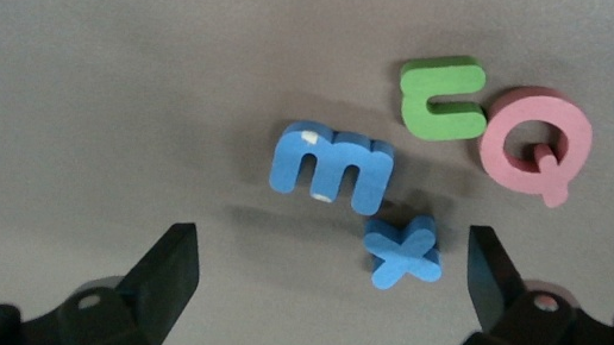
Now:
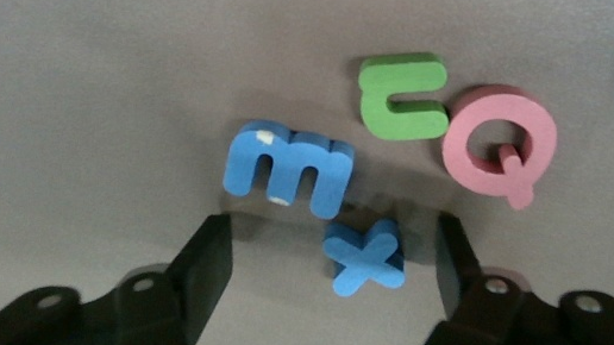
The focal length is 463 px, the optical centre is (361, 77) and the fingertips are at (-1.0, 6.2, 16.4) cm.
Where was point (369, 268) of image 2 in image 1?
[407, 262]
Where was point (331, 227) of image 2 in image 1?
[370, 223]
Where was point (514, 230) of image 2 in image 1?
[548, 226]
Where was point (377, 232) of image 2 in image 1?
[415, 228]
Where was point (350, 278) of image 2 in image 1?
[389, 272]
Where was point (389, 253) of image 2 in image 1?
[427, 249]
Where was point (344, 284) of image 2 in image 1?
[383, 278]
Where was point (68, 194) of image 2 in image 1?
[120, 190]
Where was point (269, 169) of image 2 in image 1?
[313, 168]
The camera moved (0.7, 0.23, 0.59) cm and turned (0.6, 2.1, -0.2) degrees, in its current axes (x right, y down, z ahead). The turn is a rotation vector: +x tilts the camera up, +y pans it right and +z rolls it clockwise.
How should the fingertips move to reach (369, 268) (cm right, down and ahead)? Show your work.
Match in image 1: (407, 262)
Lens distortion: small
Without the rotation = (407, 262) rotated by (-0.6, -2.1, 0.2) degrees = (389, 267)
Disparity in x = 389 - 369 = 20 px
Pixels from centre = 389 - 361 = 28 px
Depth = (focal length * move right - pixels from centre * move ahead) / disparity = (463 * 0.7 - 28 * 0.59) / 20 = (324.1 - 16.52) / 20 = 307.58 / 20 = 15.4 cm
Right of the camera = (x - centre x) * depth / focal length = (369 - 361) * 15.4 / 463 = 0.3 cm
Down from the camera = (y - centre y) * depth / focal length = (268 - 77) * 15.4 / 463 = 6.4 cm
Offset = (right, down, depth) - fingertips = (0.3, 6.4, 15.4) - (-1.0, 6.2, 16.4) = (1.3, 0.2, -1.0) cm
Between the fingers? yes
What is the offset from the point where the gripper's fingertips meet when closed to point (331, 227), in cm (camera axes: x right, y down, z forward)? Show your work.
Match in image 1: (370, 223)
Lens distortion: small
Without the rotation = (370, 223) rotated by (-0.6, -2.1, 0.2) degrees = (353, 228)
Disparity in x = 353 - 331 = 22 px
Pixels from centre = 353 - 361 = -8 px
Depth = (focal length * move right - pixels from centre * move ahead) / disparity = (463 * 0.7 - (-8) * 0.59) / 22 = (324.1 - (-4.72)) / 22 = 328.82 / 22 = 14.9 cm
Right of the camera = (x - centre x) * depth / focal length = (331 - 361) * 14.9 / 463 = -1.0 cm
Down from the camera = (y - centre y) * depth / focal length = (227 - 77) * 14.9 / 463 = 4.8 cm
Offset = (right, down, depth) - fingertips = (-1.0, 4.8, 14.9) - (-1.0, 6.2, 16.4) = (0.0, -1.4, -1.5) cm
Between the fingers? maybe
